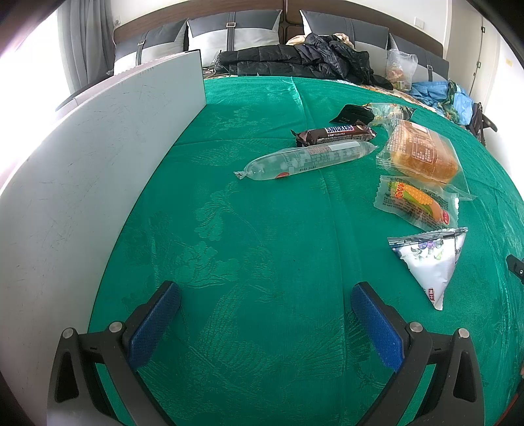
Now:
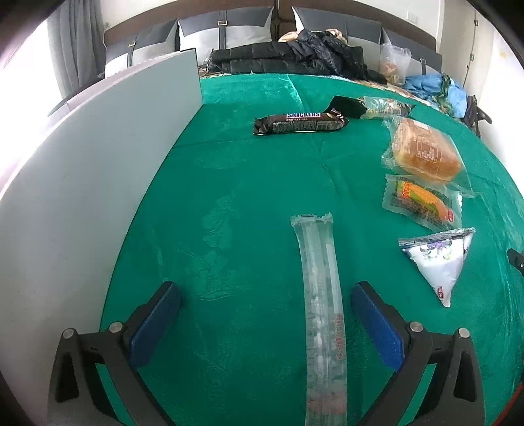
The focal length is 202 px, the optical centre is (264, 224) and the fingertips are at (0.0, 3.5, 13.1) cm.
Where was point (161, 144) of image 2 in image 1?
[163, 141]
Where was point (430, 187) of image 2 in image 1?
[425, 188]
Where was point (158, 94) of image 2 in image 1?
[162, 94]
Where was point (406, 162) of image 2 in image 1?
[402, 163]
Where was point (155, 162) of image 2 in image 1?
[156, 158]
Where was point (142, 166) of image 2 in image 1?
[143, 161]
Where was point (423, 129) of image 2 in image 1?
[421, 131]
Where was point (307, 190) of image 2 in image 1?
[299, 188]
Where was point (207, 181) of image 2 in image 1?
[203, 176]
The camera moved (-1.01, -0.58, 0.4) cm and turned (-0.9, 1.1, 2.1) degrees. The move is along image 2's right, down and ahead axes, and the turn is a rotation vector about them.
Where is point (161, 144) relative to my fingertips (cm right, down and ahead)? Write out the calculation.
In image 1: (163, 141)
Lens distortion: too large to triangulate
Depth ≈ 17.2 cm
Right of the camera ≈ -10.3 cm
Down from the camera ≈ -8.0 cm
Offset = (right, down, depth) − fingertips = (-10.3, -8.0, 17.2) − (0.0, 3.5, 13.1) = (-10.3, -11.5, 4.1) cm
If I closed now, would that point be between the fingertips? no
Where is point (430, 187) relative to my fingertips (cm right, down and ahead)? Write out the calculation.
In image 1: (425, 188)
Lens distortion: too large to triangulate
Depth ≈ 14.6 cm
Right of the camera ≈ 16.2 cm
Down from the camera ≈ -3.6 cm
Offset = (right, down, depth) − fingertips = (16.2, -3.6, 14.6) − (0.0, 3.5, 13.1) = (16.2, -7.1, 1.5) cm
If I closed now, would that point be between the fingertips? no
